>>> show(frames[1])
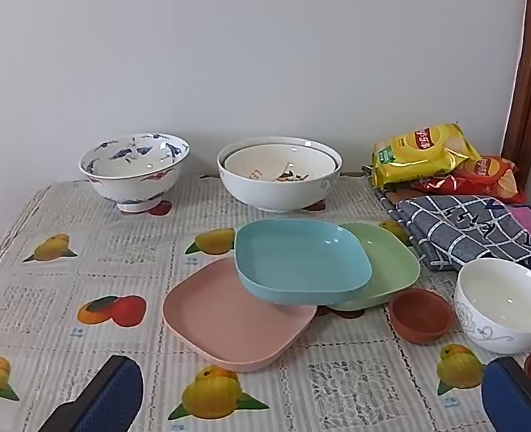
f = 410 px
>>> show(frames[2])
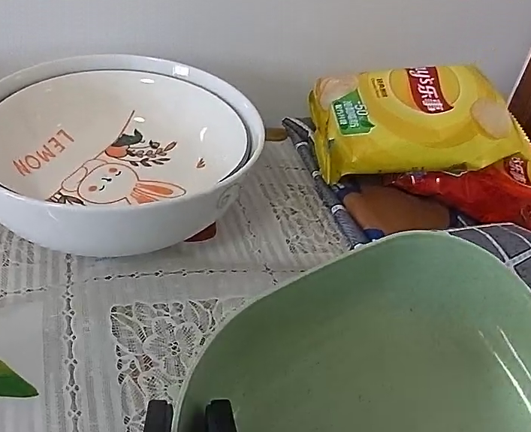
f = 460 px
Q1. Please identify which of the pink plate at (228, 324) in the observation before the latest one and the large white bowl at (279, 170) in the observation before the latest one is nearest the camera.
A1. pink plate

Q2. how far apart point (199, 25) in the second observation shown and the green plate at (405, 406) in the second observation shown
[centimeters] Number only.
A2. 34.4

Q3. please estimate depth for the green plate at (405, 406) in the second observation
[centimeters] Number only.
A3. 14.2

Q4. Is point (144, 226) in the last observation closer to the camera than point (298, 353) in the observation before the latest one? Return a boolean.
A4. True

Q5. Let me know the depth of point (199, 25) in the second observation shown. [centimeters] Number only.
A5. 37.8

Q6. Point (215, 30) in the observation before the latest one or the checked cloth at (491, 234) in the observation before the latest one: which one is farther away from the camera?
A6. point (215, 30) in the observation before the latest one

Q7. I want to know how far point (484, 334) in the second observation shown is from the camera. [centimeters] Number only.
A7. 16.6

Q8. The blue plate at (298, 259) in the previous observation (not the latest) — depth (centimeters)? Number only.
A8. 45.7

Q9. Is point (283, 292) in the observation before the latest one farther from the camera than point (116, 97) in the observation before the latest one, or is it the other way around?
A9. point (116, 97) in the observation before the latest one

